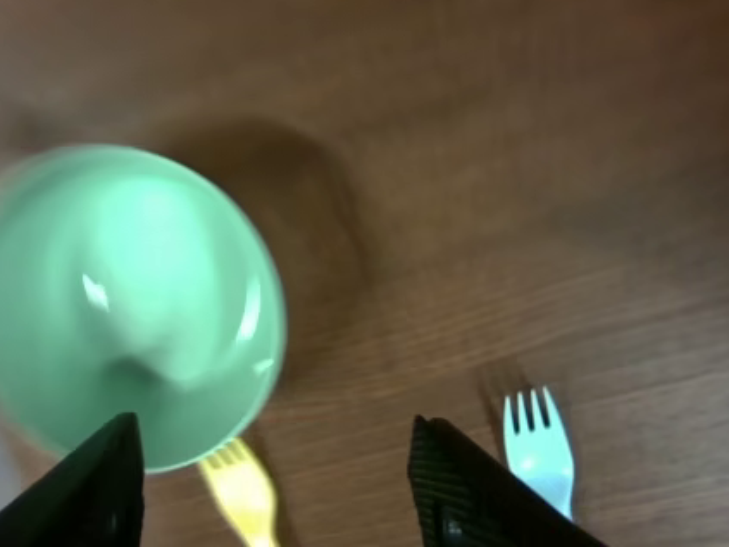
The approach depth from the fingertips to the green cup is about 0.143 m.
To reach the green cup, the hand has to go left.
